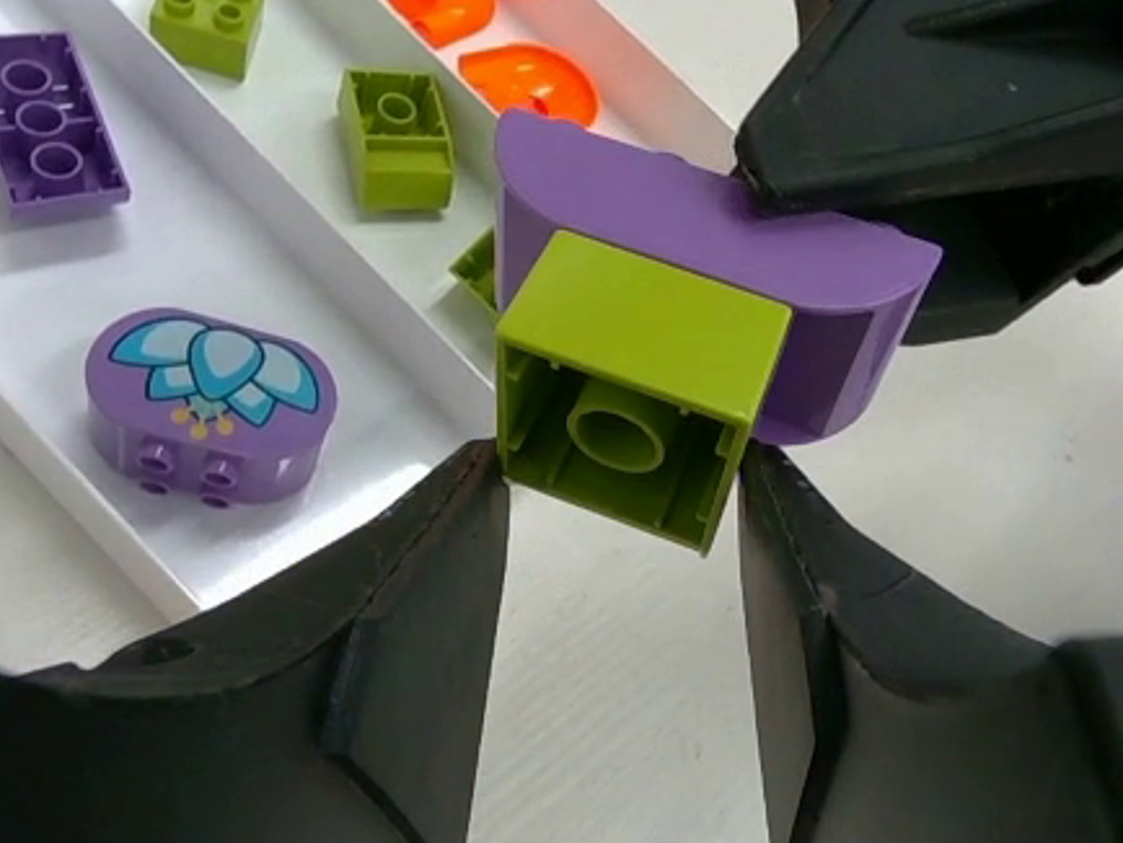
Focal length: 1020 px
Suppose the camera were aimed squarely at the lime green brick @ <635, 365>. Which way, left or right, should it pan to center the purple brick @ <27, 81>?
left
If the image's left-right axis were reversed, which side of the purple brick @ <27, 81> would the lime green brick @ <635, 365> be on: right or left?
left
